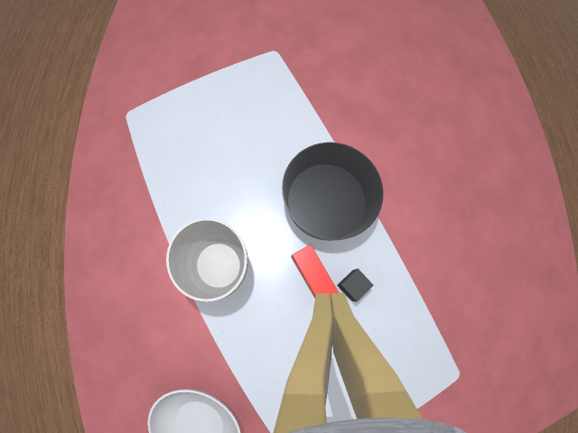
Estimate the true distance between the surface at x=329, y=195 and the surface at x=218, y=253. 17.1 cm.
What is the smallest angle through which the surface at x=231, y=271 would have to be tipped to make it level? 0 degrees.
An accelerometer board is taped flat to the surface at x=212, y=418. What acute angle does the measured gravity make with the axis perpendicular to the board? 1 degree.
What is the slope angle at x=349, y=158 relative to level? 81 degrees.
